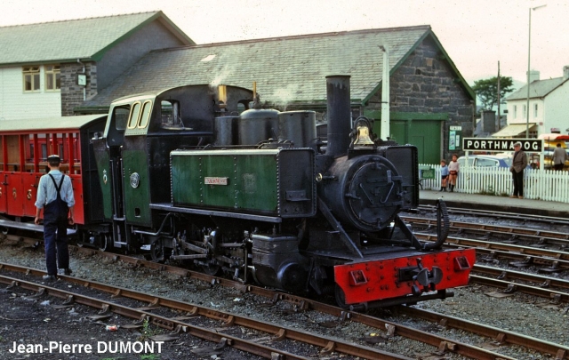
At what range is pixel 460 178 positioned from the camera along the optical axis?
926 inches

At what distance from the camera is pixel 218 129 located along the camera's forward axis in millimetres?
9766

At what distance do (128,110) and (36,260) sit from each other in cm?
320

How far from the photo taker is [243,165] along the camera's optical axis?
8.70 meters

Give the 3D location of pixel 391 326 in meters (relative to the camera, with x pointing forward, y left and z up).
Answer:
(7.24, -1.06, -1.45)

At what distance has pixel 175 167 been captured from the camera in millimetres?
10055

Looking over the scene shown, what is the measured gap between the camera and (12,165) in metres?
14.3

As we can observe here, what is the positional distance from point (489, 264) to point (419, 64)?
1383 centimetres

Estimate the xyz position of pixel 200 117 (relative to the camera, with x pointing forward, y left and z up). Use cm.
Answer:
(1046, 120, 89)

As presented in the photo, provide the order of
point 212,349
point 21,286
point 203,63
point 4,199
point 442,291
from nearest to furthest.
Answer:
point 212,349
point 442,291
point 21,286
point 4,199
point 203,63

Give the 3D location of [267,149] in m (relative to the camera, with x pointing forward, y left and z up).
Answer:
(8.27, 0.20, 0.34)

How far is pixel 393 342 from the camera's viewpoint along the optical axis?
7.04 metres

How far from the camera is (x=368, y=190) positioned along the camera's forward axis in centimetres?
821

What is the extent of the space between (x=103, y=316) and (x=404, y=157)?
3.98 meters

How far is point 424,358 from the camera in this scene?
646 cm

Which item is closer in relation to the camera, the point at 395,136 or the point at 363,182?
the point at 363,182

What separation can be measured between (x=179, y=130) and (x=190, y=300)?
8.25 feet

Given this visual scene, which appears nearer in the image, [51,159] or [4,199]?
[51,159]

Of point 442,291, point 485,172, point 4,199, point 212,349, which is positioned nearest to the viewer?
point 212,349

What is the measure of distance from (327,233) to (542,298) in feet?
9.23

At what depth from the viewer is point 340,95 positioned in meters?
8.16

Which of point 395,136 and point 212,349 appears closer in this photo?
point 212,349

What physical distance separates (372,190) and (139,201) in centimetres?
408
